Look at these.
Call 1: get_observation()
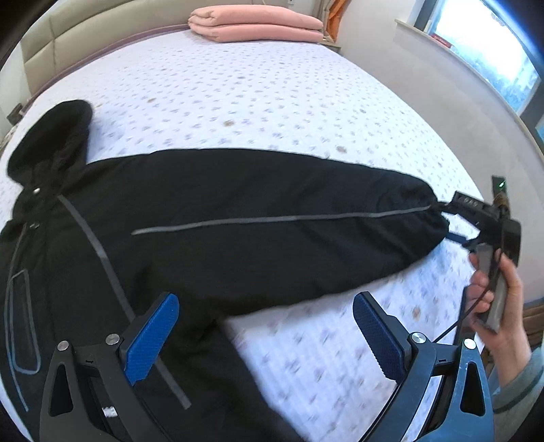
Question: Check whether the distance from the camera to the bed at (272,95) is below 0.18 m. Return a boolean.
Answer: False

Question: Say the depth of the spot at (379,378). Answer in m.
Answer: 0.190 m

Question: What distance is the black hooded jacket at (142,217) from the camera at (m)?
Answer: 0.221 m

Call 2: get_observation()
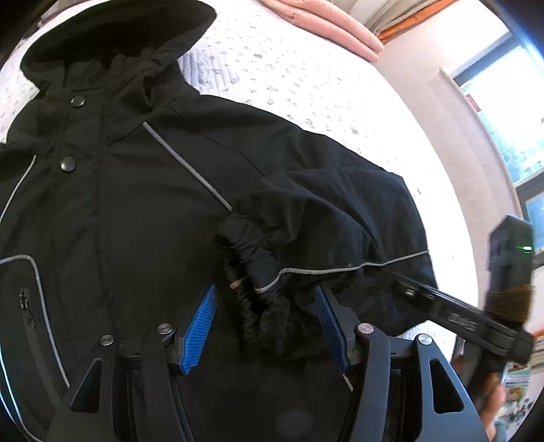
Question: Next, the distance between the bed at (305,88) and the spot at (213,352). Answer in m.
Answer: 0.406 m

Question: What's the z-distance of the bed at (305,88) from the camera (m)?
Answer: 0.313 m

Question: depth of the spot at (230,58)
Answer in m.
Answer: 0.259 m

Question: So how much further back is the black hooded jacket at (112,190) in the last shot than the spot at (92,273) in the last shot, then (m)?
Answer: 0.020 m

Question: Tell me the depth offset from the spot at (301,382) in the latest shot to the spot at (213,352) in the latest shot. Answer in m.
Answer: -0.022 m

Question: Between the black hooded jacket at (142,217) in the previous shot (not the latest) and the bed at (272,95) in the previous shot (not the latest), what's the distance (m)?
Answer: 0.380 m

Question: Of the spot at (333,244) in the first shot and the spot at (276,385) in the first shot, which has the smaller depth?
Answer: The spot at (276,385) in the first shot

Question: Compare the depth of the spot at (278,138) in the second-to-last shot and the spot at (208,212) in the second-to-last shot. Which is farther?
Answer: The spot at (278,138) in the second-to-last shot

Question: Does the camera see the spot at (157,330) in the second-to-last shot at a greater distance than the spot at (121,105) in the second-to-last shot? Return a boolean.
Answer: False

